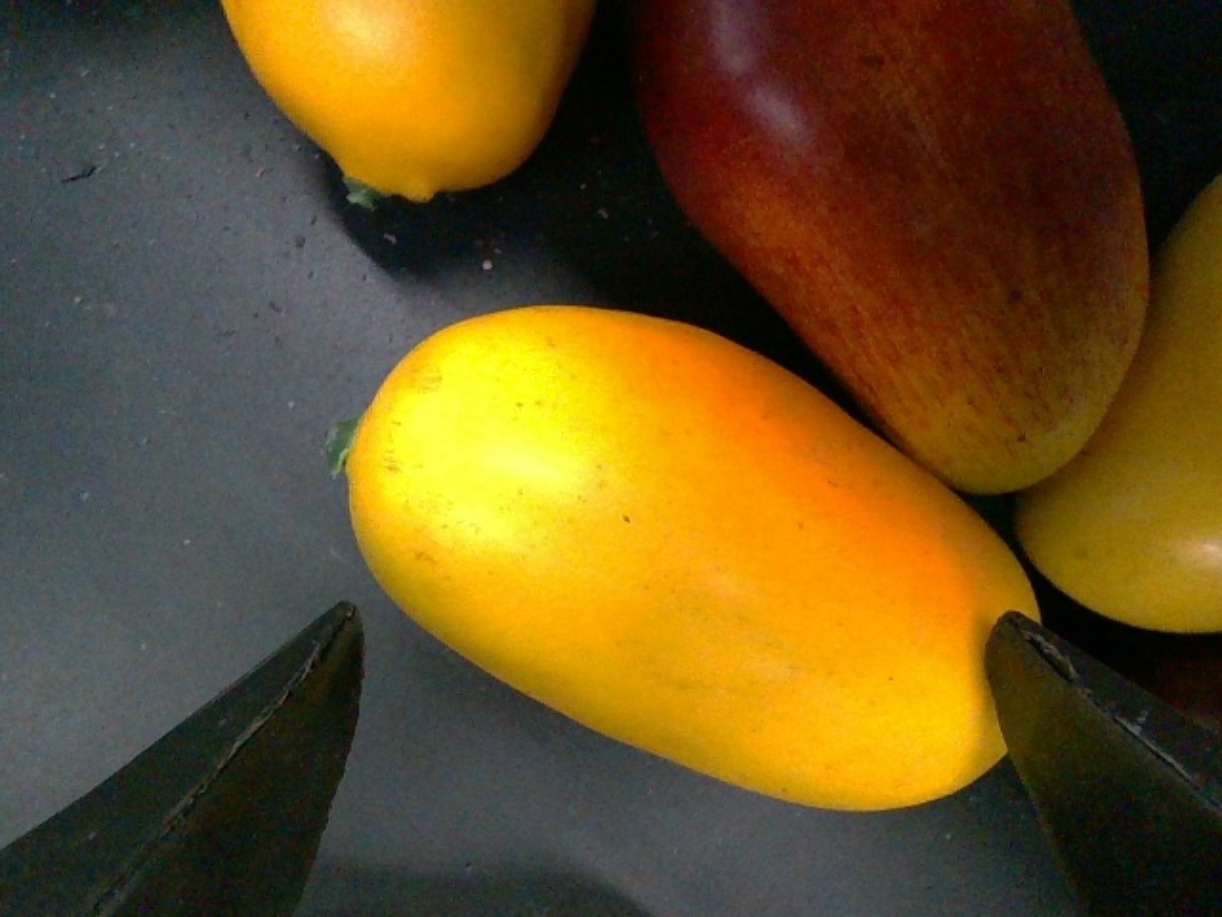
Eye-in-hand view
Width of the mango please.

About 5.5 cm across.

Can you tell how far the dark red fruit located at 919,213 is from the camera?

9.4 cm or so.

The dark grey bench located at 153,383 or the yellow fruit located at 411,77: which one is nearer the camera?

The yellow fruit, I think.

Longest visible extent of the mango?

That's around 9.2 cm.

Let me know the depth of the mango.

Roughly 9.1 cm from the viewpoint.

